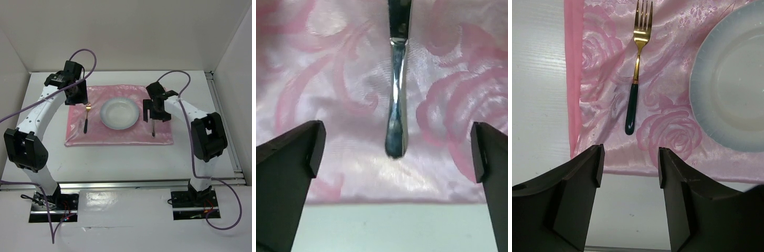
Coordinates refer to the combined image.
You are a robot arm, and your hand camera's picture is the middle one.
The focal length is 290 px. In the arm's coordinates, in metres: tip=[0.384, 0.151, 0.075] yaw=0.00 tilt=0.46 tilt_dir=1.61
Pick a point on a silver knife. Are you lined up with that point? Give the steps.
Silver knife: at (398, 28)
Spot straight below the gripper: (401, 88)
Offset right in the image ≈ -0.002 m
Offset up in the image ≈ 0.041 m
Image right, in the arm's axes = (cos(yaw), sin(yaw)) = (cos(0.00), sin(0.00)) = (1.000, 0.000)
Image up, in the arm's axes = (-sin(yaw), cos(yaw)) = (0.000, 1.000)
Move = offset right × image right + offset up × image up = -0.002 × (1.000, 0.000) + 0.041 × (0.000, 1.000) = (-0.002, 0.041) m
New position = tip + move = (0.384, 0.151) + (-0.002, 0.041) = (0.382, 0.192) m
Distance to move = √((-0.002)² + 0.041²) = 0.041 m
Lined up (within 0.02 m)? 0.041 ≥ 0.02, so no
